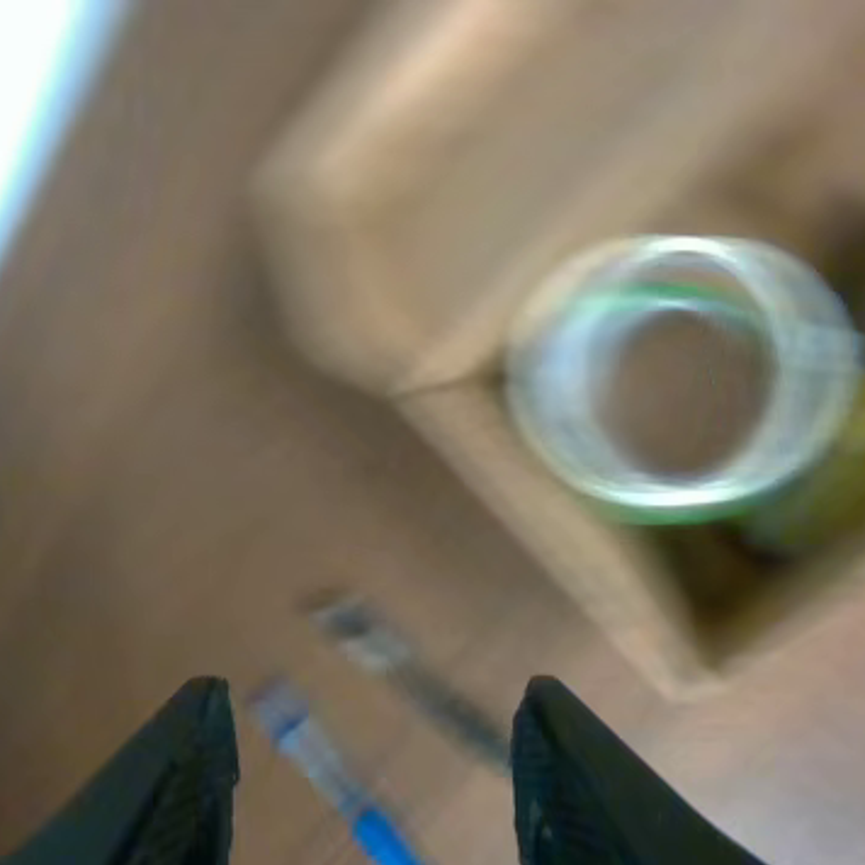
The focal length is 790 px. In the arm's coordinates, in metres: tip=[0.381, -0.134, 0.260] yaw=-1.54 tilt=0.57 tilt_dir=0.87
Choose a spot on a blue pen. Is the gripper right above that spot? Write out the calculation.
Blue pen: pixel (292, 727)
Where the gripper would land: (642, 486)
Gap right in the picture: about -0.182 m
Gap up in the picture: about -0.150 m
Picture right, in the arm's axes = (cos(yaw), sin(yaw)) = (cos(-1.54), sin(-1.54)) = (0.031, -1.000)
Picture up, in the arm's axes = (-sin(yaw), cos(yaw)) = (1.000, 0.031)
Move = gap right * picture right + gap up * picture up = -0.182 * (0.031, -1.000) + (-0.150) * (1.000, 0.031) = (-0.156, 0.177) m
New position = tip + move = (0.381, -0.134) + (-0.156, 0.177) = (0.225, 0.043) m
Length of the move = sqrt((-0.156)^2 + 0.177^2) = 0.236 m
Lined up (within 0.02 m)? 0.236 >= 0.02, so no
